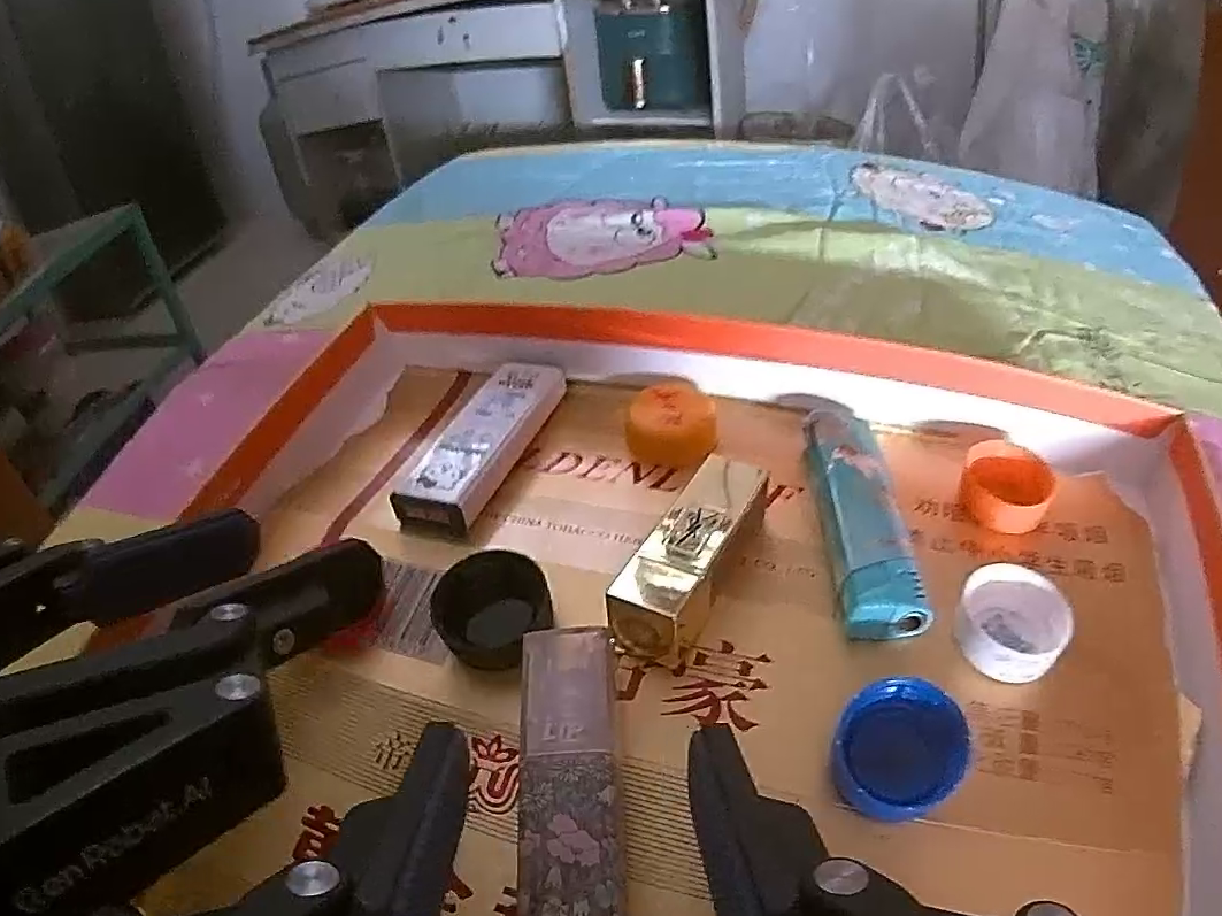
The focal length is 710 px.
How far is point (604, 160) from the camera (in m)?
0.436
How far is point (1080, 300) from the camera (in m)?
0.269
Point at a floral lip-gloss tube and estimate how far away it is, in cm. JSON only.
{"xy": [569, 807], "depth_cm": 13.1}
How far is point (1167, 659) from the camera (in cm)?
14.4
